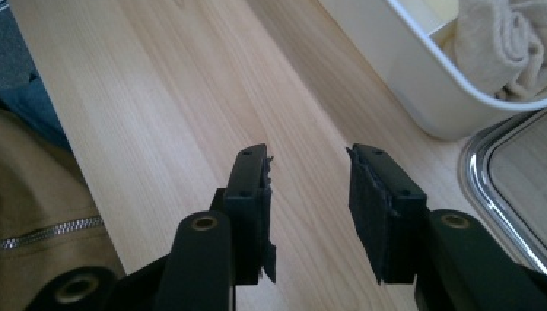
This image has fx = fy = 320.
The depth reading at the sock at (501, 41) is 141 millimeters.
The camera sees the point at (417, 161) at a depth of 200 millimeters.
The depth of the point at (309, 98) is 218 millimeters.
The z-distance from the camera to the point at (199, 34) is 240 millimeters.
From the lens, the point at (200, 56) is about 236 millimeters away.
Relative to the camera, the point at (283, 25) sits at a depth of 232 millimeters.
